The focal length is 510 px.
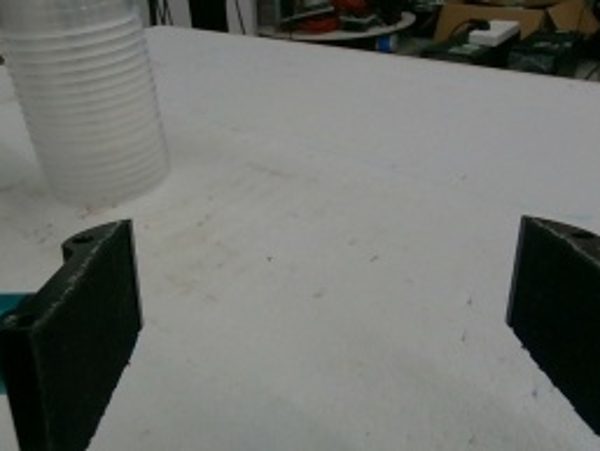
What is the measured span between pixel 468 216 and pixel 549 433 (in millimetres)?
115

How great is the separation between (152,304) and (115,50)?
0.12 metres

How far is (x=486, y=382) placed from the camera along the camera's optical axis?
159mm

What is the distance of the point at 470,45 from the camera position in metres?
1.48

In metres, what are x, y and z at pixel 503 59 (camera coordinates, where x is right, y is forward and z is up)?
(0.593, 1.522, 0.487)

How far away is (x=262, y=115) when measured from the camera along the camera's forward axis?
0.36 m

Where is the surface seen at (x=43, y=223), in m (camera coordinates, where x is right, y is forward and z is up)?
(-0.132, 0.252, 0.001)

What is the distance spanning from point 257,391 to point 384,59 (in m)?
0.38

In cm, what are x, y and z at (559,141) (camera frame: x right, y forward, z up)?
(15.0, 30.3, 4.9)

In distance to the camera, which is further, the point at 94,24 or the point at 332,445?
the point at 94,24

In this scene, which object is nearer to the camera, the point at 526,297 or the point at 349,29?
the point at 526,297

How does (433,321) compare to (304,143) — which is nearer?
(433,321)

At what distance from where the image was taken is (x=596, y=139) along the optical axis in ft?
1.00

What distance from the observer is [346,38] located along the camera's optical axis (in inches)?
106.88

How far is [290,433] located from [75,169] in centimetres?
17.8

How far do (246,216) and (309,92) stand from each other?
0.19 meters

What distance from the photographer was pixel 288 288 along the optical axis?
201 mm

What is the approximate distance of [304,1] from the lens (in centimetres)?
323.0

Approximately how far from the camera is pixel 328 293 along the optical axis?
0.650ft

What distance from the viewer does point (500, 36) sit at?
1.54m

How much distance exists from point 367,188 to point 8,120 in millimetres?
301

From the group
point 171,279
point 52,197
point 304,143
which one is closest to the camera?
point 171,279

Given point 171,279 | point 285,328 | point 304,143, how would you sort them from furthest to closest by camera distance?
point 304,143 > point 171,279 > point 285,328
